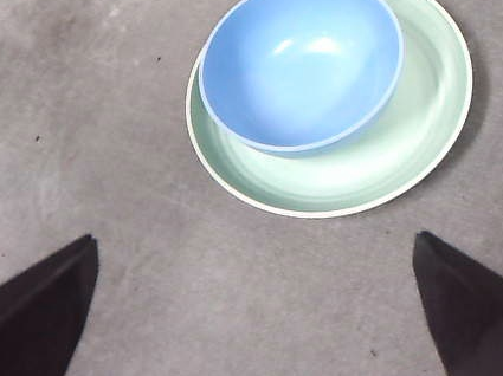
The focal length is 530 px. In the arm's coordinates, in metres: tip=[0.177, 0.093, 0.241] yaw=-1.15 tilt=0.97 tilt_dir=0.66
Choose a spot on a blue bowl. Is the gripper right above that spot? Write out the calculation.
Blue bowl: at (300, 67)
Going straight down, the gripper lands at: (379, 375)
Offset right in the picture: about -0.034 m
Offset up in the picture: about 0.216 m
Picture right, in the arm's axes = (cos(yaw), sin(yaw)) = (cos(-1.15), sin(-1.15)) = (0.408, -0.913)
Picture up, in the arm's axes = (-sin(yaw), cos(yaw)) = (0.913, 0.408)
Move = offset right * picture right + offset up * picture up = -0.034 * (0.408, -0.913) + 0.216 * (0.913, 0.408) = (0.183, 0.119) m
New position = tip + move = (0.177, 0.093) + (0.183, 0.119) = (0.360, 0.212) m
Distance to move = sqrt(0.183^2 + 0.119^2) = 0.218 m
Lined up (within 0.02 m)? 0.218 >= 0.02, so no
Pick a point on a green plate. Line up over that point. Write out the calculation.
Green plate: at (353, 177)
Going straight down, the gripper lands at: (379, 375)
Offset right in the picture: about -0.002 m
Offset up in the picture: about 0.119 m
Picture right, in the arm's axes = (cos(yaw), sin(yaw)) = (cos(-1.15), sin(-1.15)) = (0.408, -0.913)
Picture up, in the arm's axes = (-sin(yaw), cos(yaw)) = (0.913, 0.408)
Move = offset right * picture right + offset up * picture up = -0.002 * (0.408, -0.913) + 0.119 * (0.913, 0.408) = (0.108, 0.050) m
New position = tip + move = (0.177, 0.093) + (0.108, 0.050) = (0.285, 0.143) m
Distance to move = sqrt(0.108^2 + 0.050^2) = 0.119 m
Lined up to begin with (within 0.02 m)? 0.119 >= 0.02, so no
